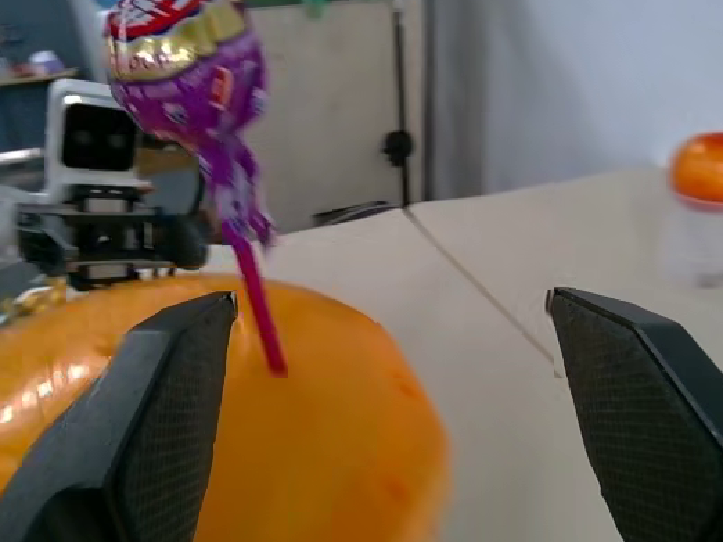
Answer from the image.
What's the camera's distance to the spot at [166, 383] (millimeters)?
about 69 millimeters
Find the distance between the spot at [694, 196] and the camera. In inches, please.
about 18.3 inches
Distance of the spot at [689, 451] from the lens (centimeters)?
about 6.3 centimeters
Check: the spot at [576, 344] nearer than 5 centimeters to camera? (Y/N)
N
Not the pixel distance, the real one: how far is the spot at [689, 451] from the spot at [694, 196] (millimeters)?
about 482 millimeters
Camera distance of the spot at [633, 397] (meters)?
about 0.073 meters
